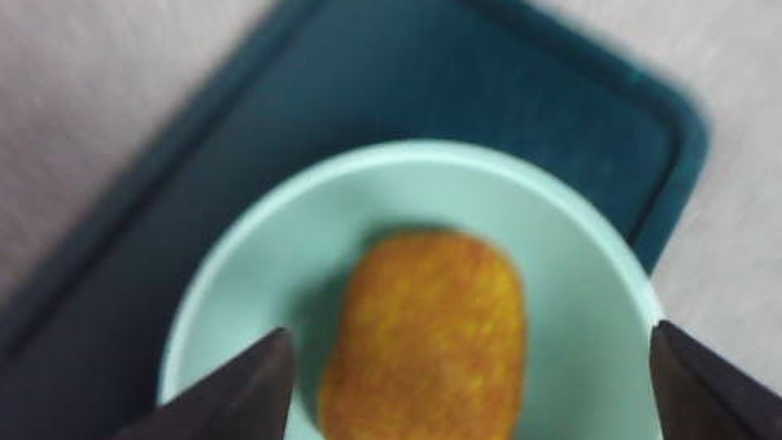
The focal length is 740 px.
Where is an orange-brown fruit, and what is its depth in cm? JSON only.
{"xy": [426, 362], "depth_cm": 19.0}
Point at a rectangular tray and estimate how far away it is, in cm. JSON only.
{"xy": [398, 51], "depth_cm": 27.9}
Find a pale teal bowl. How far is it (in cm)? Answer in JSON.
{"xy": [594, 314], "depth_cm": 21.1}
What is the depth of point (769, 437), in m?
0.085
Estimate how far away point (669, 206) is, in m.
0.267
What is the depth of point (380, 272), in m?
0.208
